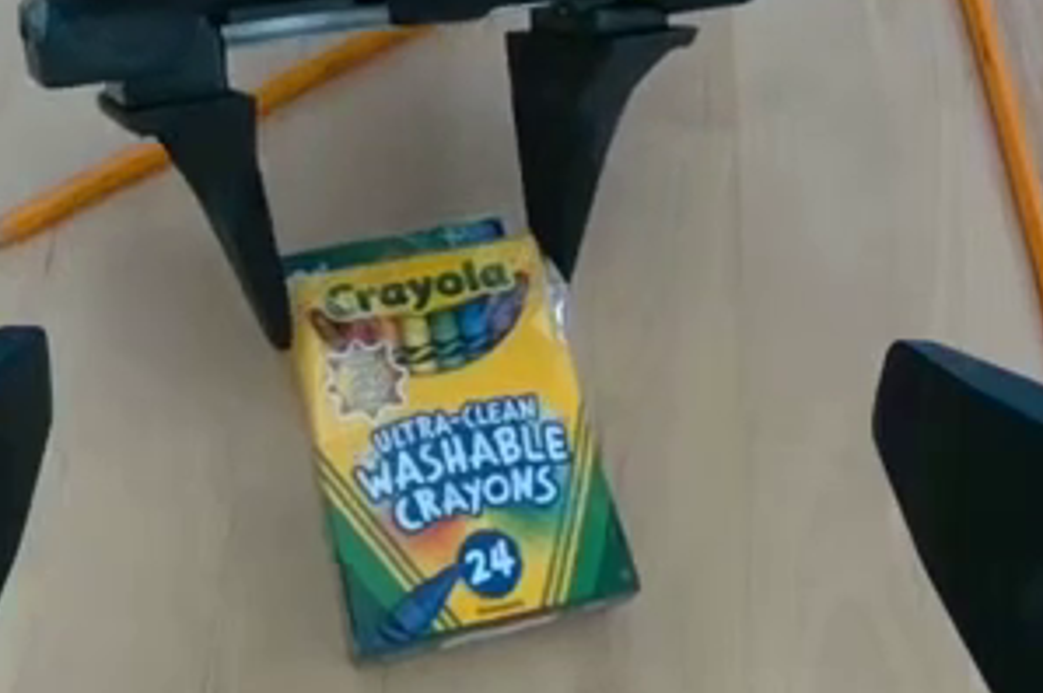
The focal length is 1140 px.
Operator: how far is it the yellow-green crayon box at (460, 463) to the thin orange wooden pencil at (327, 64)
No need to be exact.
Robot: 143 millimetres
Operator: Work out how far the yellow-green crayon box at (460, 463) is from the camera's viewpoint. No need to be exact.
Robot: 284 millimetres
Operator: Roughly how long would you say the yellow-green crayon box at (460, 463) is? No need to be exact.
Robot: 103 millimetres
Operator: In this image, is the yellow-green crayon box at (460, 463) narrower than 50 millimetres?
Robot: Nope
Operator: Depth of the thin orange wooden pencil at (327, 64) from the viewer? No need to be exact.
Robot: 369 millimetres
